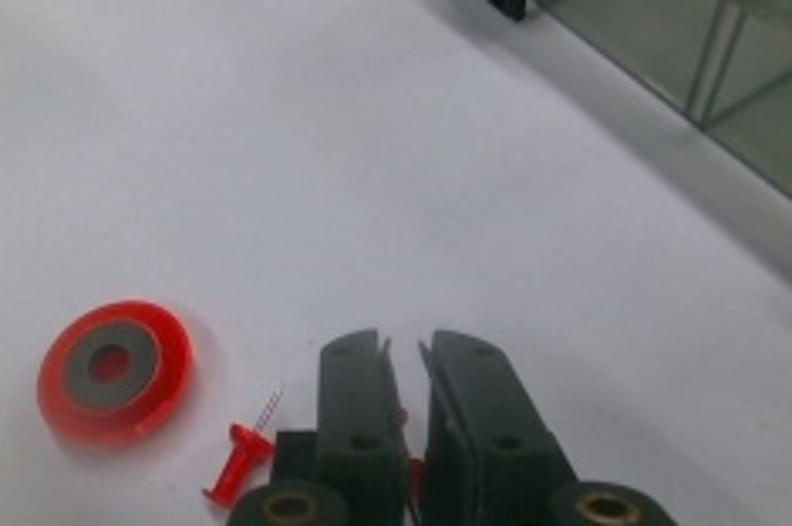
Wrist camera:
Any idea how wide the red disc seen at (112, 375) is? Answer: About 2.7 cm.
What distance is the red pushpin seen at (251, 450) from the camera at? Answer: 12.3 cm or so.
